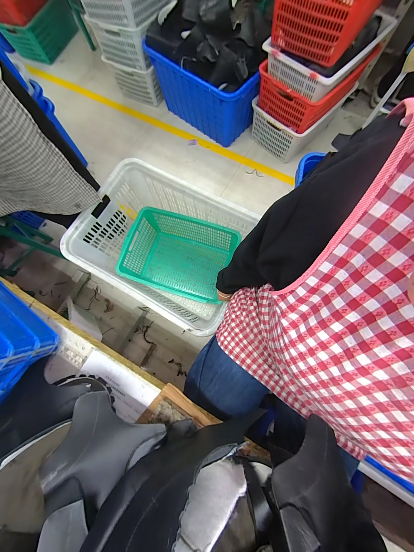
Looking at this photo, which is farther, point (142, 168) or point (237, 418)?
point (142, 168)

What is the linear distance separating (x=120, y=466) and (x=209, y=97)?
1.569 meters

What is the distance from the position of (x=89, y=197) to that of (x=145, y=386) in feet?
2.478

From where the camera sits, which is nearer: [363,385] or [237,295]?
[363,385]

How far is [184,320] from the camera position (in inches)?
30.40

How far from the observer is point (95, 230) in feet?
3.258

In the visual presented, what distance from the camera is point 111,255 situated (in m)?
1.180

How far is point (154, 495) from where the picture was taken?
0.227 metres

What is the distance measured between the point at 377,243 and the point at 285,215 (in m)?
0.082

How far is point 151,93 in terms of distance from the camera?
1.474 metres

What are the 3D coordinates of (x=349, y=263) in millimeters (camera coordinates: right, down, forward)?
(131, -12, 178)

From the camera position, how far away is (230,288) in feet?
1.905

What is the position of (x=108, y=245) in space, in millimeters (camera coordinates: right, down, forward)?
(-581, -177, 1133)

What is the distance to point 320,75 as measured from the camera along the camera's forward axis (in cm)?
92.5

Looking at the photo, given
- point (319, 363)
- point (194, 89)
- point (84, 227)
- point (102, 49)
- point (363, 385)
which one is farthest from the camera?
point (102, 49)

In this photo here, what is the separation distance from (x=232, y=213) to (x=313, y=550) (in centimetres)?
90.7

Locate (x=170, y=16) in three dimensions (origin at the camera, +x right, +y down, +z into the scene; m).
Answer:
(-0.201, -1.414, 1.049)

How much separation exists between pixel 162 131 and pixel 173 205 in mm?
772

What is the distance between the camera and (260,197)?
1308mm

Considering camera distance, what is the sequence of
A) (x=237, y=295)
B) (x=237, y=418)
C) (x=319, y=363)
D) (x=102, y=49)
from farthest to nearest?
(x=102, y=49) > (x=237, y=295) > (x=237, y=418) > (x=319, y=363)

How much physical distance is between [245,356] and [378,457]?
10.51 inches

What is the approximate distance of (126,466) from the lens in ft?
0.982

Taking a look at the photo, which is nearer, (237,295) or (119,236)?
(237,295)
